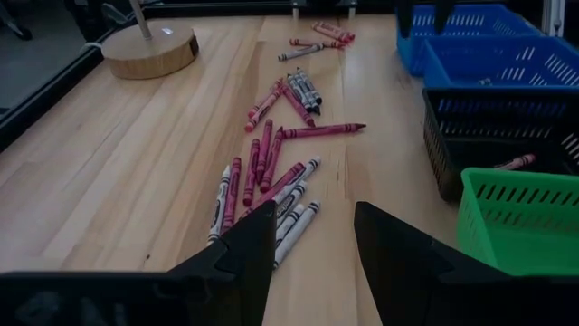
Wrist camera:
Q1. How far does the TCP still need to travel forward to reach the level of the pinkish crayon at <516, 163>?
A1. 0.162 metres.

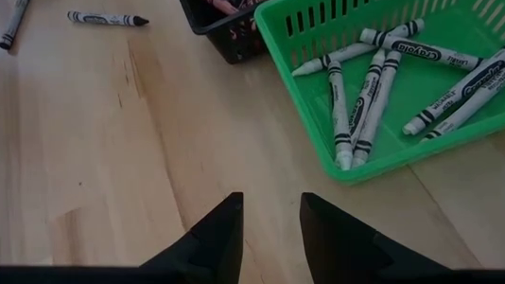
Q2. How far does the TCP still need to travel forward to reach the level of the green tray at <472, 21>?
A2. 0.121 metres.

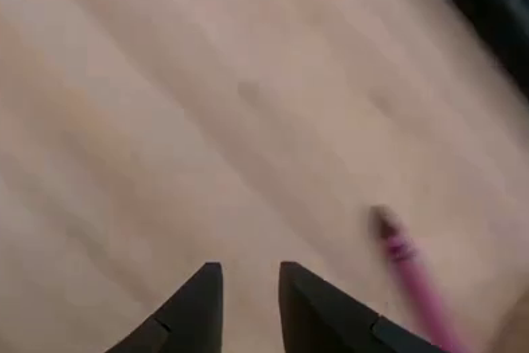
Q3. How far does the TCP still need to travel forward to reach the level of the pink crayon at <414, 278>?
A3. 0.057 metres.

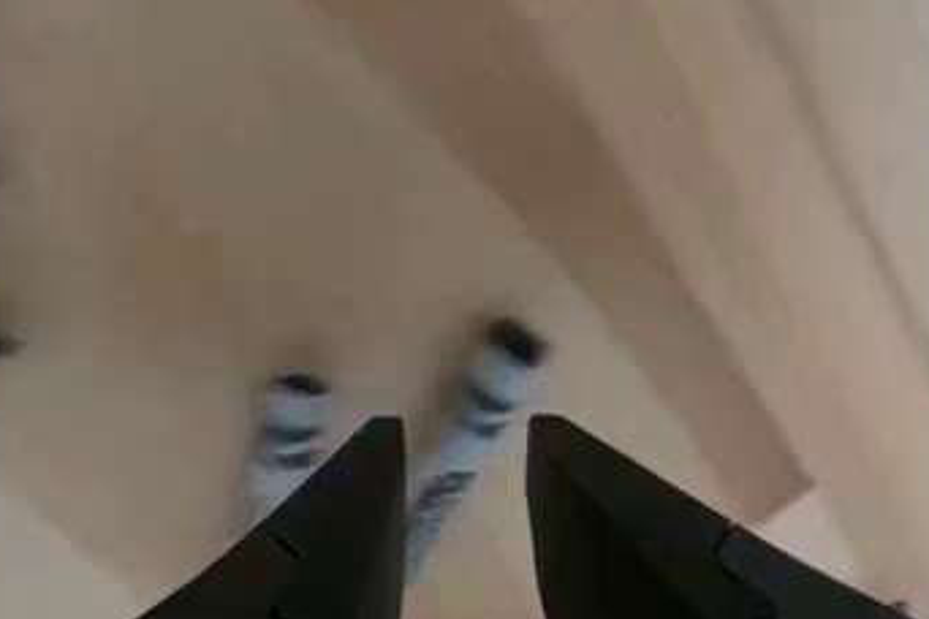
Q4. How far does the TCP still need to travel forward to reach the level of the grey crayon at <457, 449>?
A4. 0.017 metres.

